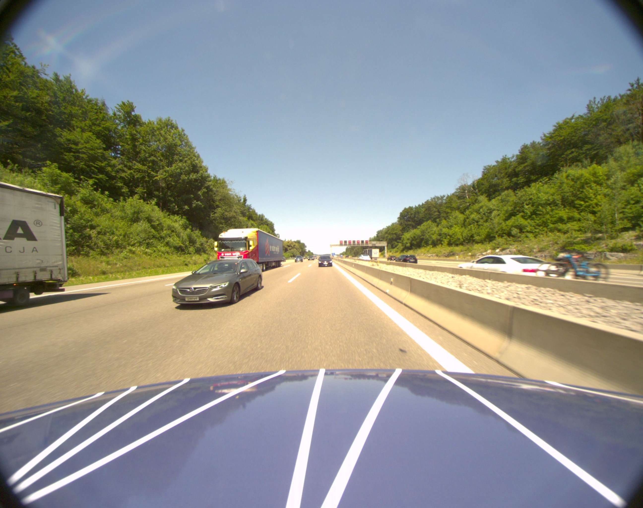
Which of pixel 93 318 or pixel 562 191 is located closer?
pixel 93 318

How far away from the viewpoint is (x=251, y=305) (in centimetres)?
766

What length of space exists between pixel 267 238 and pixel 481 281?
65.8 ft

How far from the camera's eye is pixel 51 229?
27.2 feet

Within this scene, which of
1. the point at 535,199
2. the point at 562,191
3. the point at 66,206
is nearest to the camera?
the point at 66,206

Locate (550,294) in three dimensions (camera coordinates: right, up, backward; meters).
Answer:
(4.94, -0.82, -4.90)

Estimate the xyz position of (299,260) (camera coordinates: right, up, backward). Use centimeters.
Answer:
(-566, -84, -5371)

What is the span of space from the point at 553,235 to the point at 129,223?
58319mm

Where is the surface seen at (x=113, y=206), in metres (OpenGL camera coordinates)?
(-27.40, 6.53, -29.65)

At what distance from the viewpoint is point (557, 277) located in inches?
270

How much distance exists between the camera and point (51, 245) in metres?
8.30

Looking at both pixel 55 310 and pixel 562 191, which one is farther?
pixel 562 191

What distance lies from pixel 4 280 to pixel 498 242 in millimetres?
52850

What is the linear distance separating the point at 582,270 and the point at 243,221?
2498 inches

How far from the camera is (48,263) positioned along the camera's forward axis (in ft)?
26.8

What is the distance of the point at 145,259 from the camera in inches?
1020

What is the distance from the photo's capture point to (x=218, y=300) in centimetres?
680

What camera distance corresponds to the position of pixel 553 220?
3386 centimetres

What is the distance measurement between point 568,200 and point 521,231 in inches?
275

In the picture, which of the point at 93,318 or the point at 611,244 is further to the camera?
the point at 611,244

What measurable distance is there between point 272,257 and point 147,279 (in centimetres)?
1164

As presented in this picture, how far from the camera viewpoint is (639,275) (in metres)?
5.48

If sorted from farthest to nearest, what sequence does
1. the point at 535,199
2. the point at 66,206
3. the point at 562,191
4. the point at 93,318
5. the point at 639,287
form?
1. the point at 535,199
2. the point at 562,191
3. the point at 66,206
4. the point at 93,318
5. the point at 639,287
